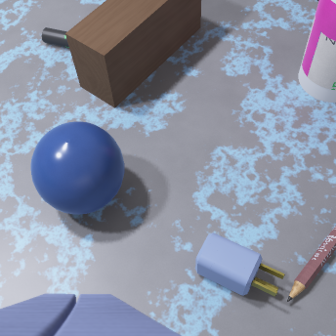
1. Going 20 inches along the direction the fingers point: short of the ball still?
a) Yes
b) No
b
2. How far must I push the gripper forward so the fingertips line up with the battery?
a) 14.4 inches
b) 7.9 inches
a
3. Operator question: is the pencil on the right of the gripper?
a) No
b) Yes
b
